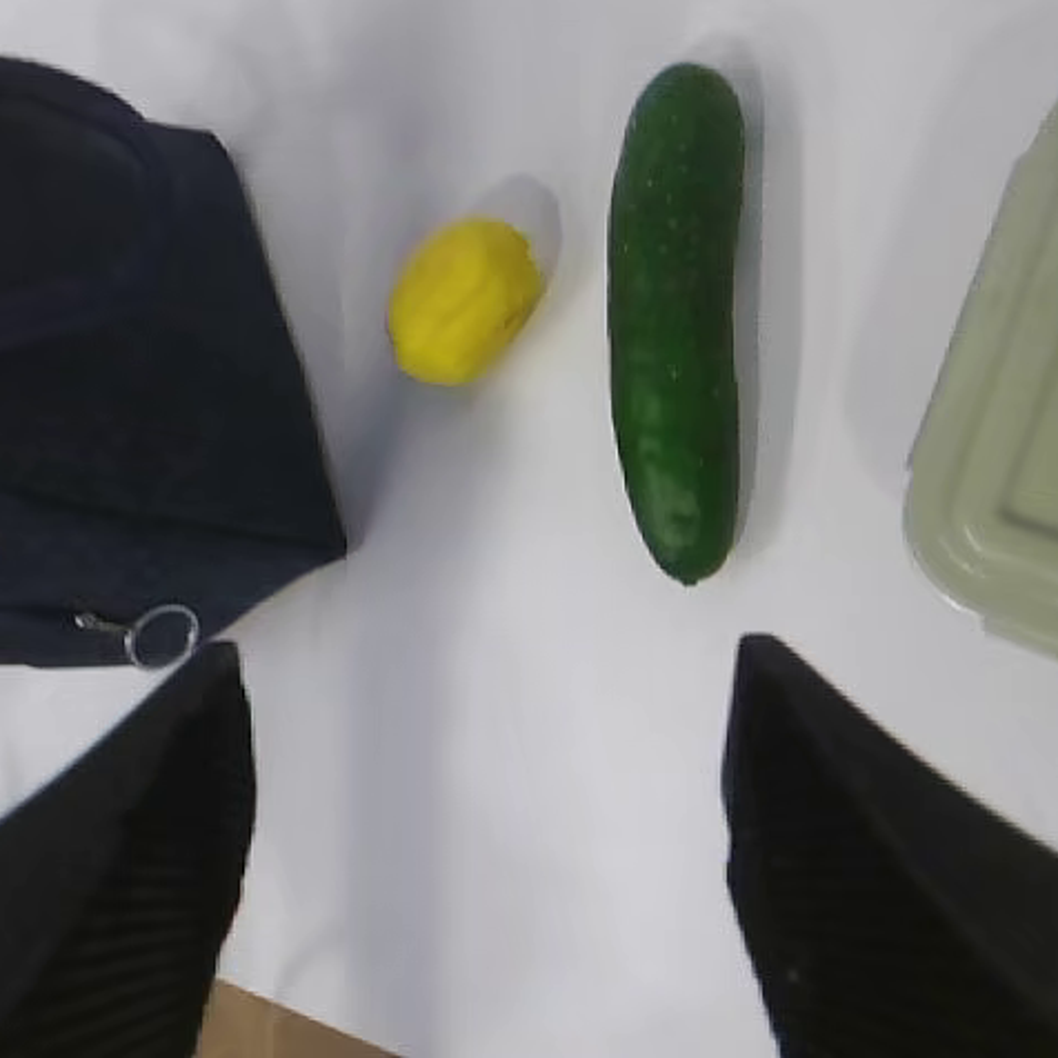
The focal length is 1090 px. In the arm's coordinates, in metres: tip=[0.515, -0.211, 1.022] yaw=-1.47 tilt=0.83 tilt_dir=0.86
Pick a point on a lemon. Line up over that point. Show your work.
Lemon: pixel (467, 298)
Going straight down, the gripper lands at: (977, 659)
Error right in the picture ≈ -0.153 m
Error up in the picture ≈ 0.128 m
Picture right, in the arm's axes = (cos(yaw), sin(yaw)) = (cos(-1.47), sin(-1.47)) = (0.101, -0.995)
Picture up, in the arm's axes = (-sin(yaw), cos(yaw)) = (0.995, 0.101)
Move = error right × picture right + error up × picture up = -0.153 × (0.101, -0.995) + 0.128 × (0.995, 0.101) = (0.112, 0.165) m
Target = tip + move = (0.515, -0.211) + (0.112, 0.165) = (0.627, -0.046) m
Distance to move = √(0.112² + 0.165²) = 0.199 m
Lined up to begin with (within 0.02 m)? 0.199 ≥ 0.02, so no
